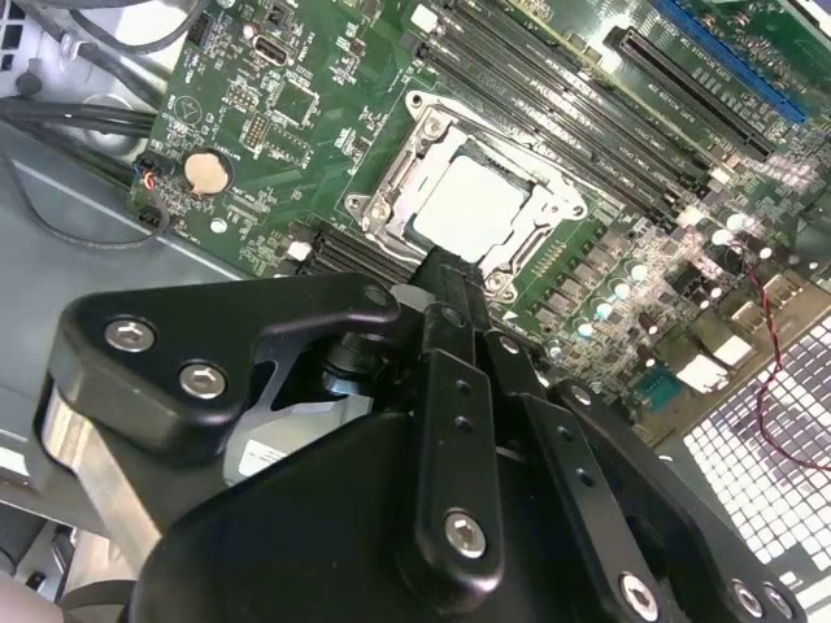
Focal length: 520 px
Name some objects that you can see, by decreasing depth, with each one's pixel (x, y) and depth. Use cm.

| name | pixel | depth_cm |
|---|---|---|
| thin red wire | [771, 326] | 25.8 |
| green motherboard | [610, 171] | 24.5 |
| black cable | [104, 126] | 24.5 |
| black cable | [148, 94] | 24.3 |
| black cable | [111, 113] | 24.3 |
| black cable | [90, 27] | 23.1 |
| black cable | [25, 203] | 21.6 |

